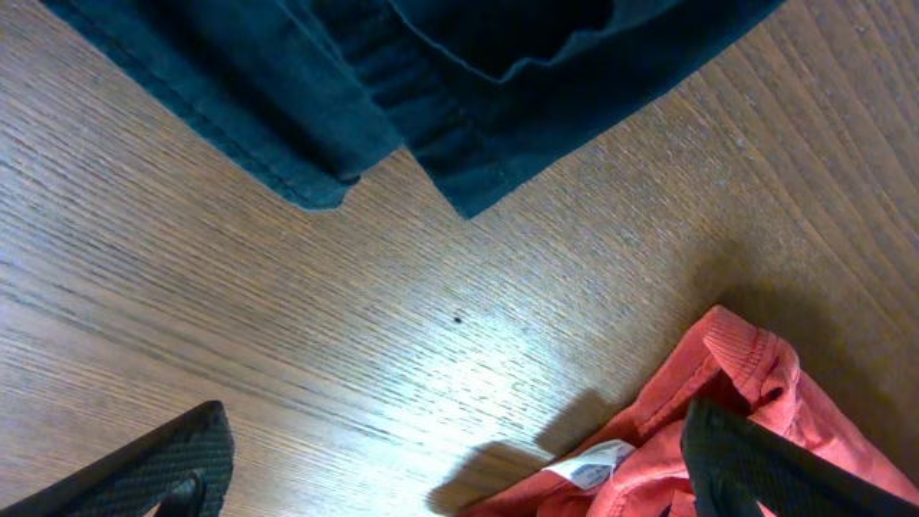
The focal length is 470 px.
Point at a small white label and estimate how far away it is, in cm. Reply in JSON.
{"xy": [585, 468], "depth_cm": 20.3}
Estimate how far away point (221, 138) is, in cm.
8.6
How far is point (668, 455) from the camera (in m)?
0.187
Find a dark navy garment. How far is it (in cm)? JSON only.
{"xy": [313, 84], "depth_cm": 9.0}
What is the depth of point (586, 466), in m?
0.202
